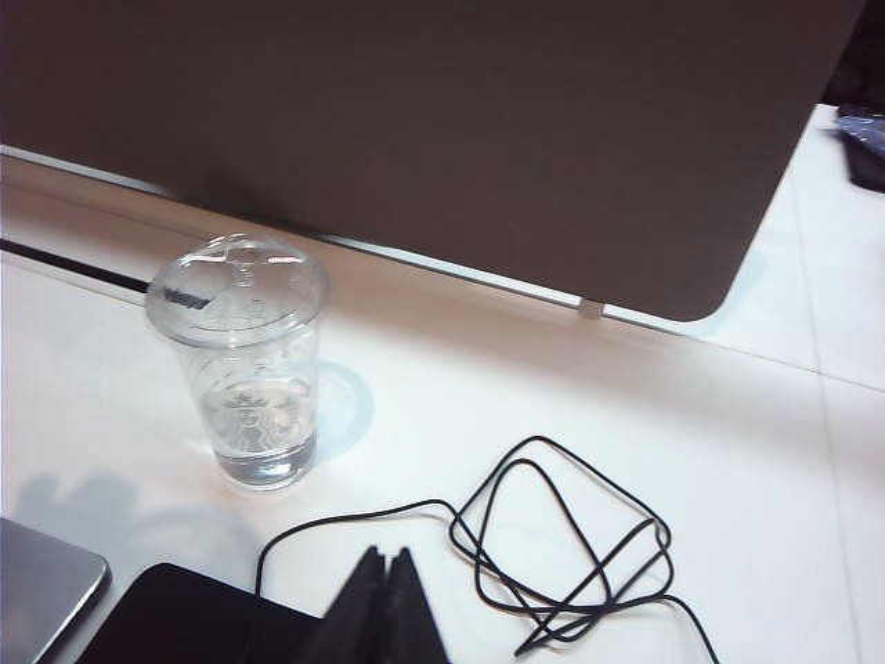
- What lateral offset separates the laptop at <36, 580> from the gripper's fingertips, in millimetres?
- Laterally, the laptop at <36, 580> lies away from the gripper tips by 219 millimetres left.
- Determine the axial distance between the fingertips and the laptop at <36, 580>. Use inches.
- For the fingertips to be even with the laptop at <36, 580>, the arm must advance 6.0 inches.
